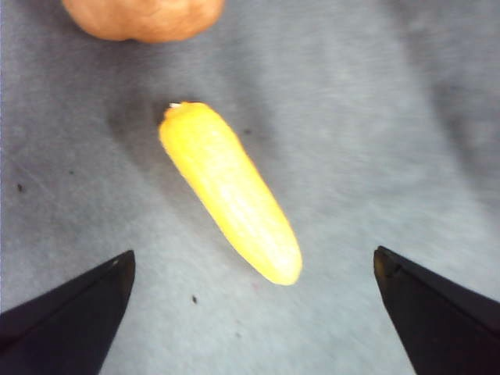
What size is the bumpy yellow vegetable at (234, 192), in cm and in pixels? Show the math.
True size ≈ 13.6 cm
Opposite edges: (175, 104), (294, 282)
Apparent size = sqrt((294 - 175)^2 + (282 - 104)^2) = 214 px
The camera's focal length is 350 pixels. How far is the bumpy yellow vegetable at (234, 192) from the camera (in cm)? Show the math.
Depth = focal length * true size / apparent size = 350 * 13.6 / 214 = 22.2 cm
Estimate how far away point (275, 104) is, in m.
0.270
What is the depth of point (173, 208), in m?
0.239
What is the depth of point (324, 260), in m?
0.273
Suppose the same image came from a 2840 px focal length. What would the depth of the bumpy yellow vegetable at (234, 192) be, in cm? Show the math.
Depth = focal length * true size / apparent size = 2840 * 13.6 / 214 = 180.5 cm
